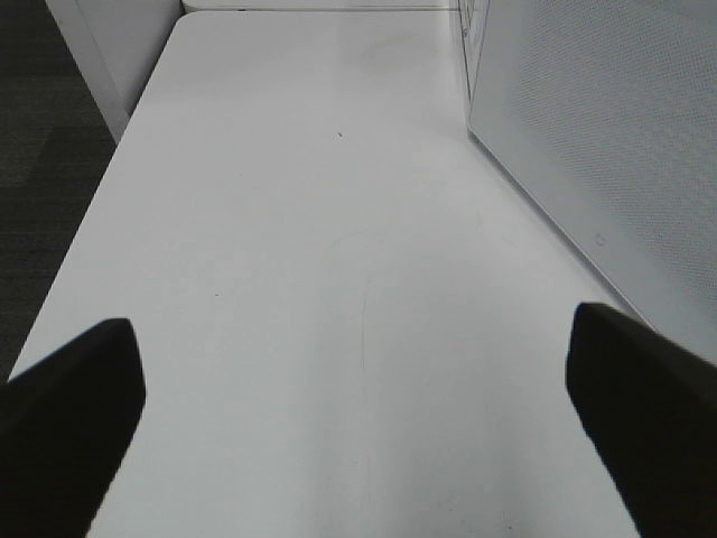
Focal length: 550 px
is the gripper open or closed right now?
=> wide open
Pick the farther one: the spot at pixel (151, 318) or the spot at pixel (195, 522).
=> The spot at pixel (151, 318).
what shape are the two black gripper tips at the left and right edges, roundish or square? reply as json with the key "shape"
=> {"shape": "roundish"}
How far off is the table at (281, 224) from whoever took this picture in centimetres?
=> Looks like 47.8 centimetres.
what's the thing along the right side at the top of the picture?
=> a grey panel with a fine mesh-like texture
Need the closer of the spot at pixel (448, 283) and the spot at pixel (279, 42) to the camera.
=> Looks like the spot at pixel (448, 283).
